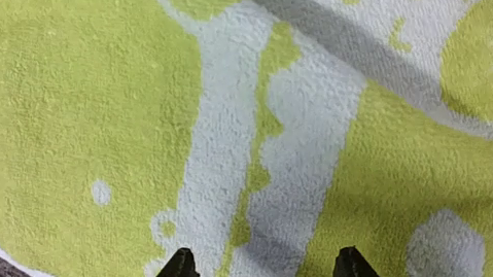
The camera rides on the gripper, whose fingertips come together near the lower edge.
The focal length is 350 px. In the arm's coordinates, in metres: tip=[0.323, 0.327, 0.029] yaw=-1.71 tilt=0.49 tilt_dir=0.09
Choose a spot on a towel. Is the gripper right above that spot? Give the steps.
Towel: at (265, 55)
Where the gripper would land: (272, 243)
Error right in the picture ≈ -0.001 m
Error up in the picture ≈ 0.060 m
Picture right, in the arm's axes = (cos(yaw), sin(yaw)) = (cos(-1.71), sin(-1.71)) = (-0.139, -0.990)
Picture up, in the arm's axes = (-sin(yaw), cos(yaw)) = (0.990, -0.139)
Move = error right × picture right + error up × picture up = -0.001 × (-0.139, -0.990) + 0.060 × (0.990, -0.139) = (0.060, -0.007) m
Target = tip + move = (0.323, 0.327) + (0.060, -0.007) = (0.383, 0.320) m
Length of the move = √(0.060² + (-0.007)²) = 0.060 m
Lined up (within 0.02 m)? 0.060 ≥ 0.02, so no
